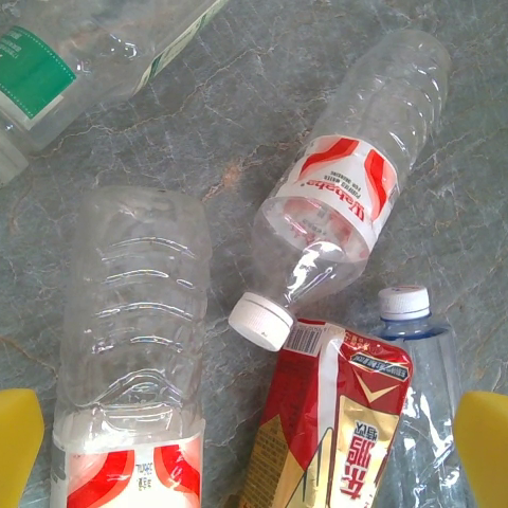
**Question:** If this image loads line by line from the top down, which of the white-capped bottle at pixel (x=321, y=221) or the green label at pixel (x=21, y=66) appears on screen first?
(1) the white-capped bottle (2) the green label
**Answer:** 2

**Question:** If someone looked at this image through the back of the sheet, on which side of the red-white label at pixel (x=342, y=171) would they see the green label at pixel (x=21, y=66), left or right?
(1) left (2) right
**Answer:** 2

**Question:** To push the red-white label at pixel (x=342, y=171) toward the gripper, which side of it should your hand go on, right or left, as seen from the camera?
(1) left (2) right
**Answer:** 2

**Question:** If the white-capped bottle at pixel (x=321, y=221) and the green label at pixel (x=21, y=66) swapped places, which way would the green label at pixel (x=21, y=66) have to move across the image, left or right?
(1) right (2) left
**Answer:** 1

